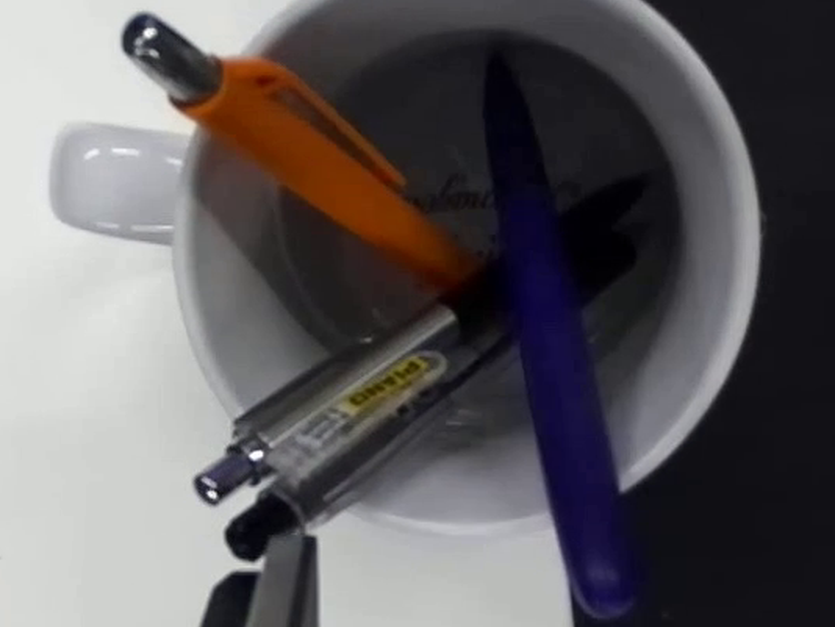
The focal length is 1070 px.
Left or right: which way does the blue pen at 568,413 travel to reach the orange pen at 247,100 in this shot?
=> Left
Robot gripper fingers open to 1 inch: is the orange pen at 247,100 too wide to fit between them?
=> No
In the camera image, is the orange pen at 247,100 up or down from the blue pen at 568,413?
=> Up
